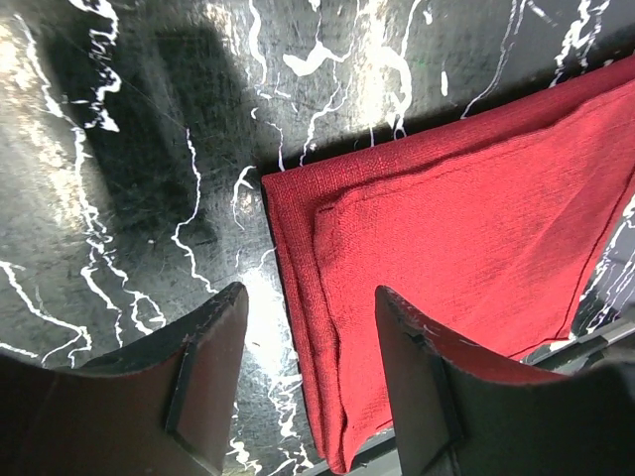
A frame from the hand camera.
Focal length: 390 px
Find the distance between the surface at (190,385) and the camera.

7.8 centimetres

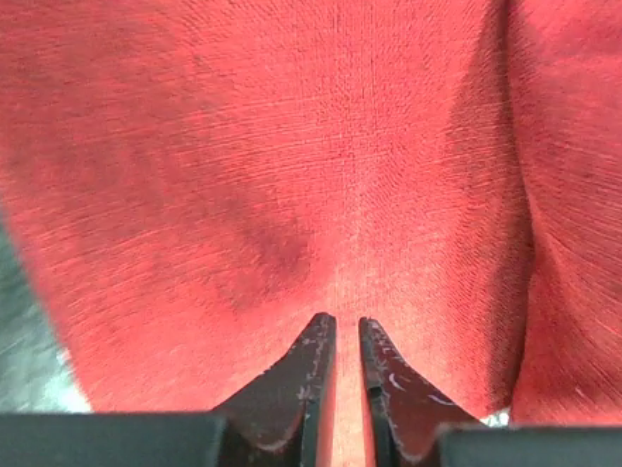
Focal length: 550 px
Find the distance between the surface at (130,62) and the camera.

11.2 centimetres

